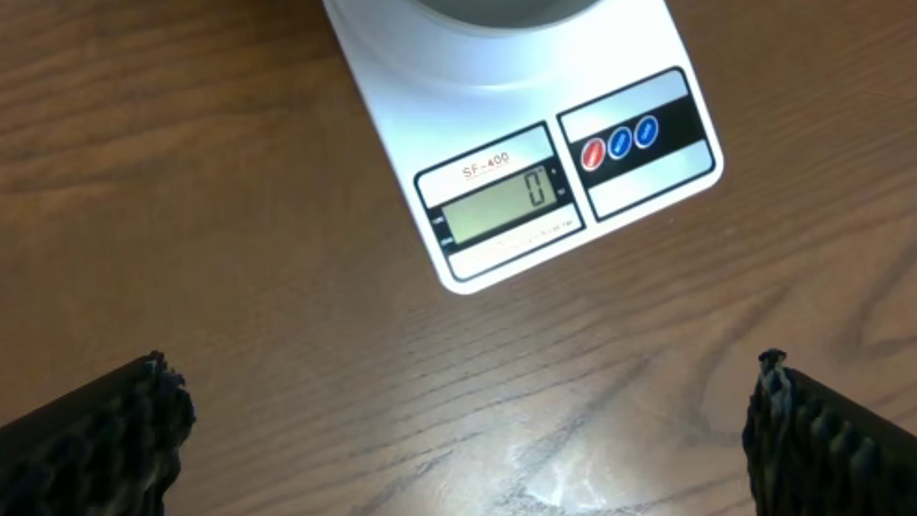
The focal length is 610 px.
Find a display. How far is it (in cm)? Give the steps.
Pixel: (519, 196)
Opposite edges: (450, 225), (548, 184)
Apparent span = √((548 - 450)² + (225 - 184)²) = 106 px
True span ≈ 5.0 cm
Distance from the camera = focal length × true span / apparent span = 610 × 5.0 / 106 = 28.8 cm
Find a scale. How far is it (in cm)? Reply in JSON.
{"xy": [548, 136], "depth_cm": 28.6}
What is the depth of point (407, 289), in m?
0.295
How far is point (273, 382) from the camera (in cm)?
28.5
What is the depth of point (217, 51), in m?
0.292
